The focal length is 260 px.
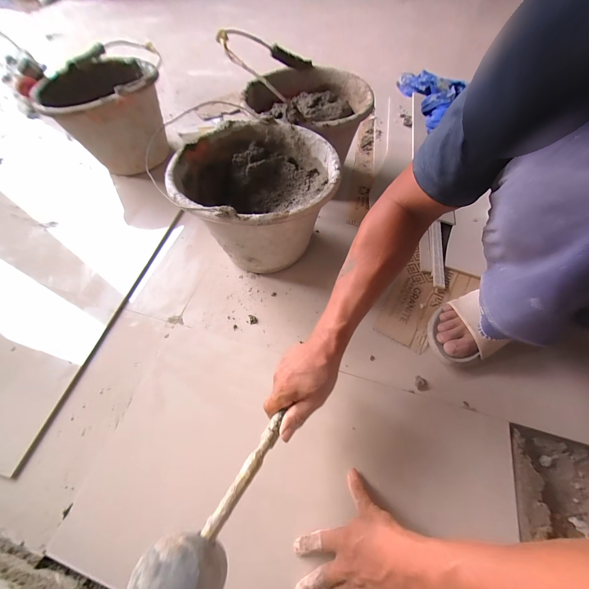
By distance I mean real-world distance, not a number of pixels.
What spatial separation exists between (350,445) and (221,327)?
303mm

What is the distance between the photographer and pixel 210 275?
0.571m

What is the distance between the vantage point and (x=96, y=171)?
0.797 metres

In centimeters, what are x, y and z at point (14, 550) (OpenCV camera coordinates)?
(-37.5, 34.3, 35.0)

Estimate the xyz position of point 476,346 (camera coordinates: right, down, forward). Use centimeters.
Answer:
(31.3, 9.0, 44.8)

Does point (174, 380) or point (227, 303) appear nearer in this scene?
point (174, 380)

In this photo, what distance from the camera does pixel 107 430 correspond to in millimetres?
422

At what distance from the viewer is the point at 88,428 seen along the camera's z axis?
0.422 metres

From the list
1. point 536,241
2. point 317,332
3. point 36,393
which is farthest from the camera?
point 36,393

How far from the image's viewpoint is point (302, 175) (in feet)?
1.670

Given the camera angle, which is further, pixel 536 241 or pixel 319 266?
pixel 319 266

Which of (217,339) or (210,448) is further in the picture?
(217,339)

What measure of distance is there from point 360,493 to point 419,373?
210 millimetres

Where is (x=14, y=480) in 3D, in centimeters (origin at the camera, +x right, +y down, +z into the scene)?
(-41.5, 27.6, 38.7)

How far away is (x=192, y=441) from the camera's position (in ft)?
1.373

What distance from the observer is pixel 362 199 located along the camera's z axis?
25.75 inches

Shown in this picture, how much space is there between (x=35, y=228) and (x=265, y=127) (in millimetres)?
627

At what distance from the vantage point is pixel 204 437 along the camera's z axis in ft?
1.387

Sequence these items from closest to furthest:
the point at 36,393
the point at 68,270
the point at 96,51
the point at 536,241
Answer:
1. the point at 536,241
2. the point at 36,393
3. the point at 68,270
4. the point at 96,51

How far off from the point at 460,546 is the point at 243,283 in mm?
482

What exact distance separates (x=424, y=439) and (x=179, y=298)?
0.513 metres

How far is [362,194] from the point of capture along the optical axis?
2.202 ft

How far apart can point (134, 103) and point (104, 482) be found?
0.787 metres
